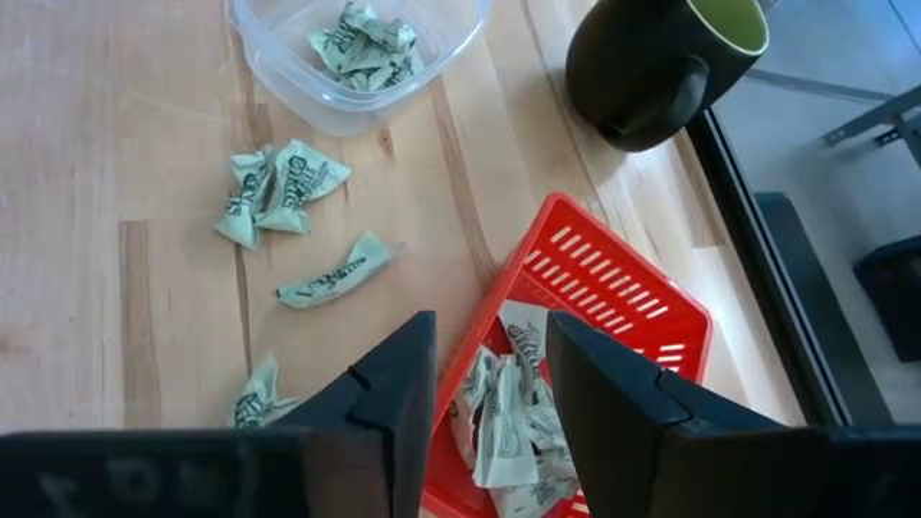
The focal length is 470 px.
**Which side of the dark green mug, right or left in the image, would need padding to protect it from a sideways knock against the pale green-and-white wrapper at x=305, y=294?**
Left

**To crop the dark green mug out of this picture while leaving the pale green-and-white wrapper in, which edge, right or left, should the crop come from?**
Right

